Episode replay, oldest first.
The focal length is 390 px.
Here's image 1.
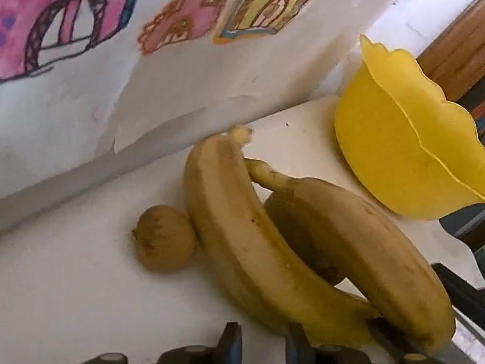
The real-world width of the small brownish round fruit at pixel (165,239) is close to 2.9 cm.
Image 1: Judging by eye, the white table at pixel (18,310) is 11.5 cm from the camera.
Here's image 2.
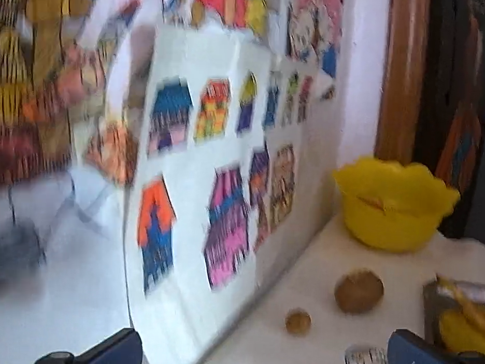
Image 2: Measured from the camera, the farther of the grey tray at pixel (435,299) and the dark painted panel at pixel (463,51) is the dark painted panel.
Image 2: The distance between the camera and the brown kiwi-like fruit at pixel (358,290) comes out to 45.4 cm.
